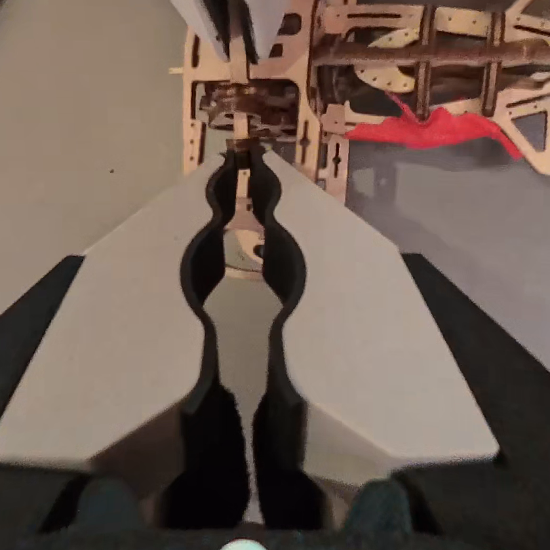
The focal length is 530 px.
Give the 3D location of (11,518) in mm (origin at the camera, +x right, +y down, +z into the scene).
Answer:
(-29, 26, 60)

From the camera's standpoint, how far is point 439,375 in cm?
7.8

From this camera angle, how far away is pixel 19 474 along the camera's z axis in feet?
0.211

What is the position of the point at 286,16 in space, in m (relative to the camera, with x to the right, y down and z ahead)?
(0.003, -0.073, 0.140)

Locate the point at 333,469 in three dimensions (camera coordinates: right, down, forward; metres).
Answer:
(0.008, 0.025, 0.075)

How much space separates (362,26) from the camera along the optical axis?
0.495 ft

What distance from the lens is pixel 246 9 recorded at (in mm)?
122

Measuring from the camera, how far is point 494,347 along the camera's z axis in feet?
0.269

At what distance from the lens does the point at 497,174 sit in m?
0.174

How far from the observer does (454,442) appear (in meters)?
0.070

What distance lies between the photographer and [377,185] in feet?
0.603

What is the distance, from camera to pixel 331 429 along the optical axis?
71 mm
